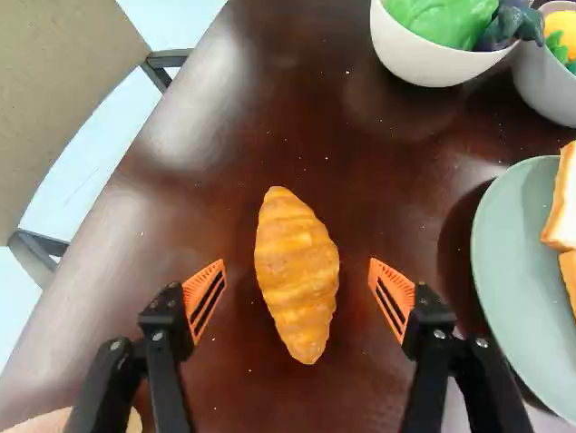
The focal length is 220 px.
How far away from the viewer does pixel (x=381, y=383) sit? Tell me briefly.
It's 165 mm away.

How far is the green plate at (x=507, y=252) from me, looking through this camera? Tell me briefly.
Roughly 190 mm from the viewpoint.

Distance from camera: which is greater, pixel (x=490, y=270) or the croissant at (x=298, y=275)? Tell me briefly.
Farther: pixel (x=490, y=270)

From where this photo was taken, how far away is pixel (x=155, y=10)? Tell me briefly.
I'd say 1513 mm.

Camera-to-pixel (x=336, y=130) range? Tell me briefly.
The camera is 245 mm from pixel (x=336, y=130).

Along the viewing direction, how far away is pixel (x=500, y=162)? Tell me briefly.
It's 230 mm away.

From the camera's viewpoint, is pixel (x=302, y=409) closer in than pixel (x=433, y=226)? Yes or no?
Yes.

Give me the direct distance from the green plate at (x=507, y=252) to the croissant at (x=298, y=275). Tell me briefly.
I'd say 201 mm.

